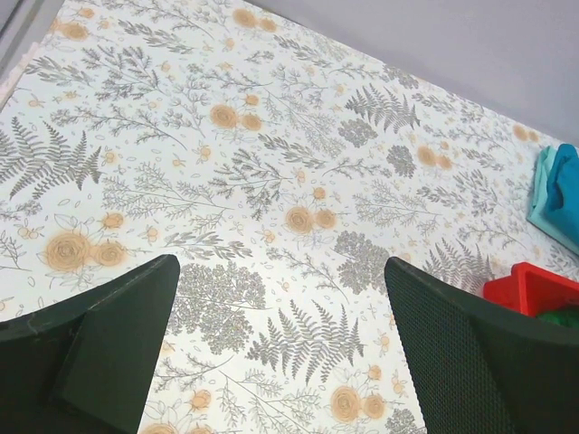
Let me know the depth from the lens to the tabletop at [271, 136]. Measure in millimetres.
520 millimeters
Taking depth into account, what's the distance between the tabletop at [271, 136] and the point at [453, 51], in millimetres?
405 millimeters
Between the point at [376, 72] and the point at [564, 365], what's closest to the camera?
the point at [564, 365]
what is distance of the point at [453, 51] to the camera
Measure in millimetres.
652 millimeters
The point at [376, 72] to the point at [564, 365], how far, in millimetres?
677 millimeters
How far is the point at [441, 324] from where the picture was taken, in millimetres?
96 millimeters
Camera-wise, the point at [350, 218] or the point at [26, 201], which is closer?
the point at [26, 201]
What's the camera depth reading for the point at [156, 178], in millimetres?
439 millimeters
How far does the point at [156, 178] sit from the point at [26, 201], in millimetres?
139 millimeters
